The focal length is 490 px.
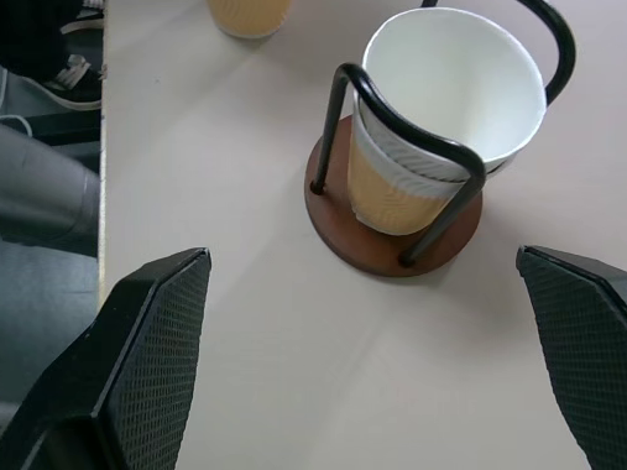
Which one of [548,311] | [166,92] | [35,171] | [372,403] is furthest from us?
[35,171]

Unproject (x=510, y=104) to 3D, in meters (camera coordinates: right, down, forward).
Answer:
(0.085, -0.056, 0.207)

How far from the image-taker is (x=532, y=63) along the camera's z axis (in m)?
0.20

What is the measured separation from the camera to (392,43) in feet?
0.68

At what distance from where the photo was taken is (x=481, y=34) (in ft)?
0.68

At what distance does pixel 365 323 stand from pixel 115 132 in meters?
0.18

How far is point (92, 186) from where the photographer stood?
1.492 ft

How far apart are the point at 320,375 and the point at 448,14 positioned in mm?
182

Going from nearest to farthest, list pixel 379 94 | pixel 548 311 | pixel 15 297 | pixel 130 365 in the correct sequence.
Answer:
1. pixel 130 365
2. pixel 548 311
3. pixel 379 94
4. pixel 15 297

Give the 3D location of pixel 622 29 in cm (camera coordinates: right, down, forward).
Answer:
(23.7, -15.8, 36.3)

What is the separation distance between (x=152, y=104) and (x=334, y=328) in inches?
6.82

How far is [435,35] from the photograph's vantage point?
0.21 metres

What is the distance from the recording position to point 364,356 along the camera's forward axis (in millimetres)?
259

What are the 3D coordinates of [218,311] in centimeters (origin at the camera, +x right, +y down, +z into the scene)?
(-5.0, 4.0, 25.8)

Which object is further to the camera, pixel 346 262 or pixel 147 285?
pixel 346 262

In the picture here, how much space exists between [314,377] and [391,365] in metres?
0.04

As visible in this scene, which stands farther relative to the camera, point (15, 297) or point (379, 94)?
point (15, 297)

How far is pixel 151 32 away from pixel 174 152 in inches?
3.66

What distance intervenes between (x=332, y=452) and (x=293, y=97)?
206mm

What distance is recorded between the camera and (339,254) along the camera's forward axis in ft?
0.89

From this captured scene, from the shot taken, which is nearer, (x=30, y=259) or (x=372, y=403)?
(x=372, y=403)

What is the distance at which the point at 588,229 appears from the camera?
0.30 meters

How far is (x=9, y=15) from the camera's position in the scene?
2.751 feet
